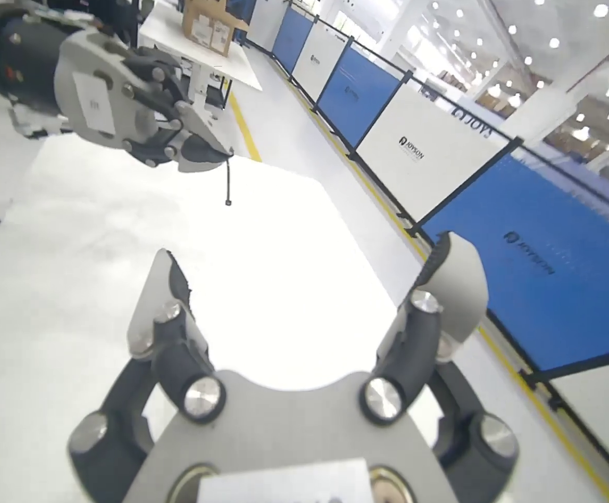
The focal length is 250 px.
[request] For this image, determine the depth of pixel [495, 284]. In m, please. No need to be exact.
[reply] 1.83
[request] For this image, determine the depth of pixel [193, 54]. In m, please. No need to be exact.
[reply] 1.02
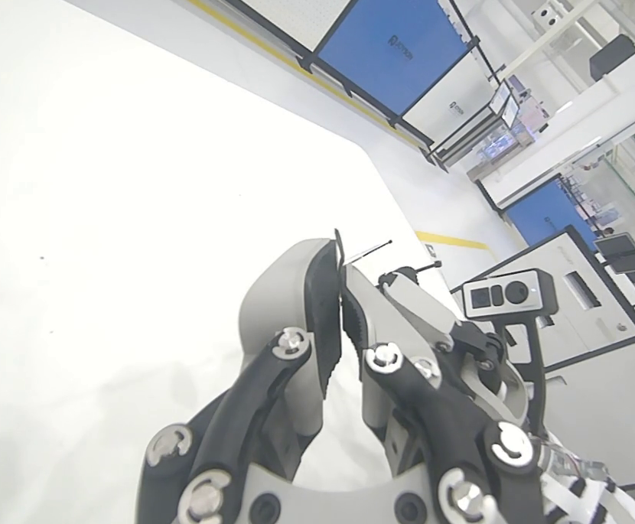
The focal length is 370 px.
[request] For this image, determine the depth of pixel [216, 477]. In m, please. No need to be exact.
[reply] 0.06
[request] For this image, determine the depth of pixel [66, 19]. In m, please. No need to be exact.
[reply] 0.35
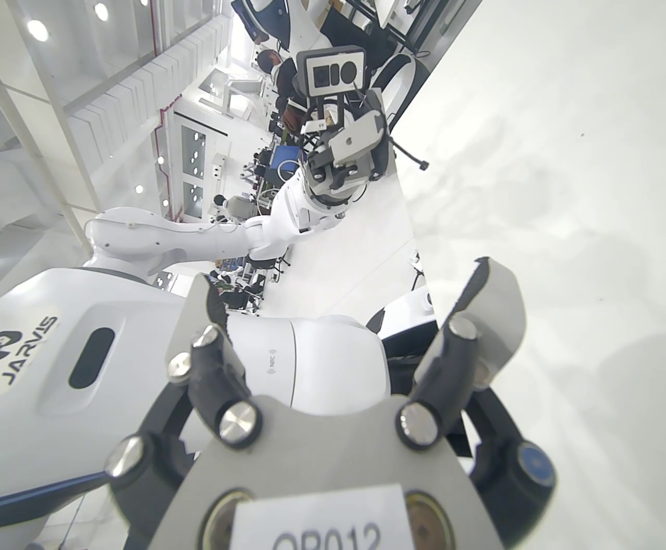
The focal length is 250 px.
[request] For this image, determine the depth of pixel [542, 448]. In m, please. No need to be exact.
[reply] 0.17
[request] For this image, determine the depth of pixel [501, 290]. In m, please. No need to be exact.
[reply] 0.09
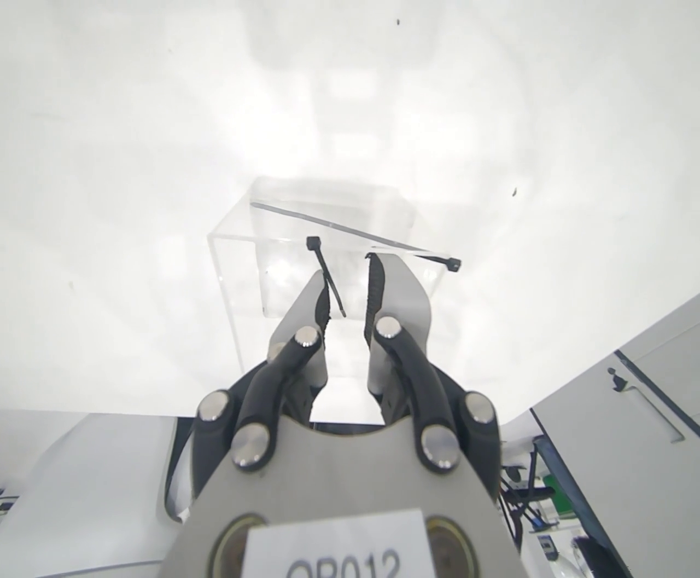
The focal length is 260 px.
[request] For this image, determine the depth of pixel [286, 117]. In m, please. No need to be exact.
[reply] 0.10
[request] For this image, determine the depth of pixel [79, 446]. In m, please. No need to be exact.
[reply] 0.37
